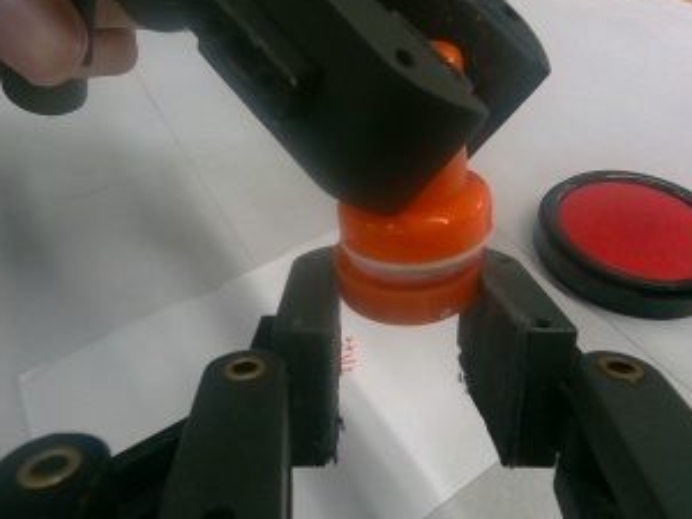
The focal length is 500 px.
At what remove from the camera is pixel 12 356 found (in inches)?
6.60

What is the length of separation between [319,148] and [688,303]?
0.15 meters

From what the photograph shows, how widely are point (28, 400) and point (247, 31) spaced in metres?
0.14

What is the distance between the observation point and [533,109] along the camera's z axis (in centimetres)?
26.4

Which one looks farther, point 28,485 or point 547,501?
point 547,501

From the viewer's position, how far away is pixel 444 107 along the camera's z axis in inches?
2.40

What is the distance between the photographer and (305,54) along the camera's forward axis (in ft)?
0.21

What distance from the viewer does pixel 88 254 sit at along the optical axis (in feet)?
0.66

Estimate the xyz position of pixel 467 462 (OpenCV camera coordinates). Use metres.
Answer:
(0.033, 0.055, 0.136)

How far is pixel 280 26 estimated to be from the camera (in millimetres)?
65

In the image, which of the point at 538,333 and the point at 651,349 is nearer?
the point at 538,333

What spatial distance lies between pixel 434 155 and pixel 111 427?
0.13 meters

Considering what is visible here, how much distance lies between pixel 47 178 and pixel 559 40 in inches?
12.30

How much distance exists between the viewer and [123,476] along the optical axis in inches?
2.44

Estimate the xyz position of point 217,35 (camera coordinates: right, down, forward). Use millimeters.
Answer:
(-17, -30, 68)

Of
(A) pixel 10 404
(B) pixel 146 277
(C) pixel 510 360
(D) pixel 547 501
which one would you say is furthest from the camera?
(B) pixel 146 277

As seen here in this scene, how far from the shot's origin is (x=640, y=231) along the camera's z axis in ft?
0.59

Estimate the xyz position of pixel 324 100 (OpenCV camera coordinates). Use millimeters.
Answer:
(-3, -21, 66)

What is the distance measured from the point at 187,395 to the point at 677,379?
150mm

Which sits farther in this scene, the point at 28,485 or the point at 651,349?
the point at 651,349

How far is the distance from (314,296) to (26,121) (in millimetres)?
271

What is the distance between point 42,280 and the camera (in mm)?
192

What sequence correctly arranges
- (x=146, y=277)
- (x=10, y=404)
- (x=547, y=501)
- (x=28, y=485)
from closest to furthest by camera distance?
(x=28, y=485)
(x=547, y=501)
(x=10, y=404)
(x=146, y=277)
